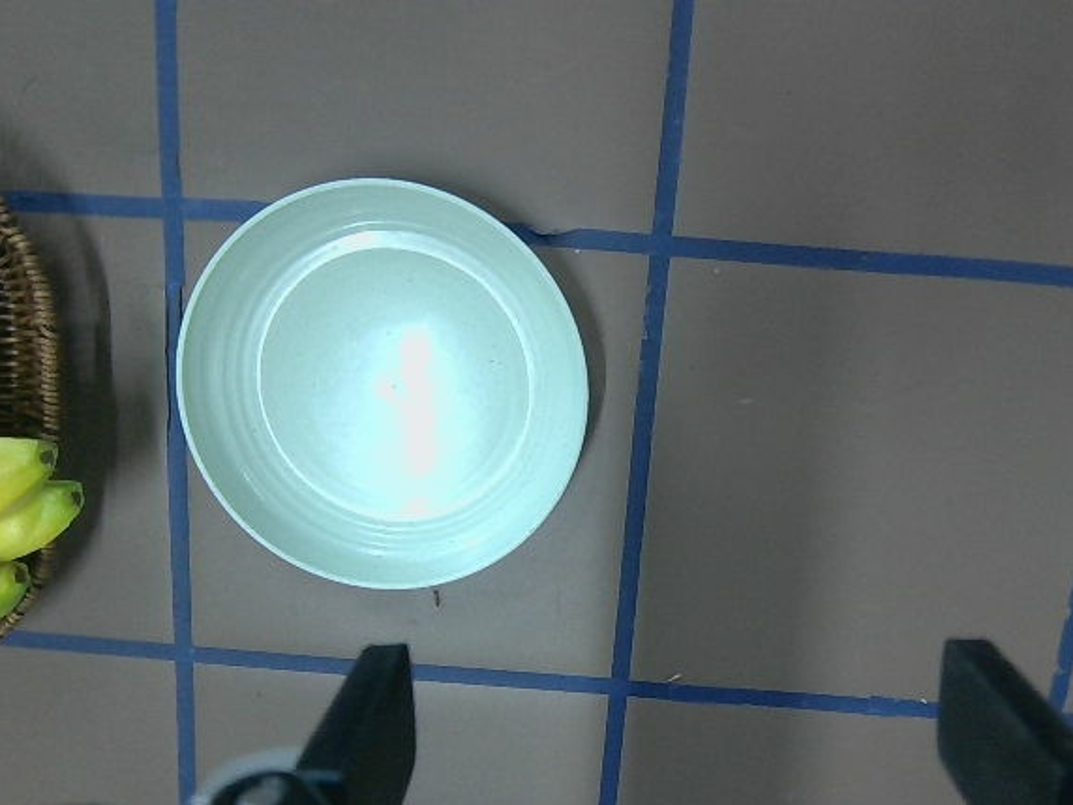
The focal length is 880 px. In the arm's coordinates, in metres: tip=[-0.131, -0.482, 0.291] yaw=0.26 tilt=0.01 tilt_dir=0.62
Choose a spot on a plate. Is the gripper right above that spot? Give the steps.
Plate: pixel (381, 379)
Going straight down, the gripper lands at: (643, 407)
Error right in the image ≈ -0.131 m
Error up in the image ≈ 0.017 m
Image right, in the arm's axes = (cos(yaw), sin(yaw)) = (cos(0.26), sin(0.26)) = (0.966, 0.257)
Image up, in the arm's axes = (-sin(yaw), cos(yaw)) = (-0.257, 0.966)
Move = error right × image right + error up × image up = -0.131 × (0.966, 0.257) + 0.017 × (-0.257, 0.966) = (-0.131, -0.017) m
Goal = tip + move = (-0.131, -0.482) + (-0.131, -0.017) = (-0.262, -0.499) m
Distance to move = √((-0.131)² + (-0.017)²) = 0.132 m
Lined up (within 0.02 m)? 0.132 ≥ 0.02, so no
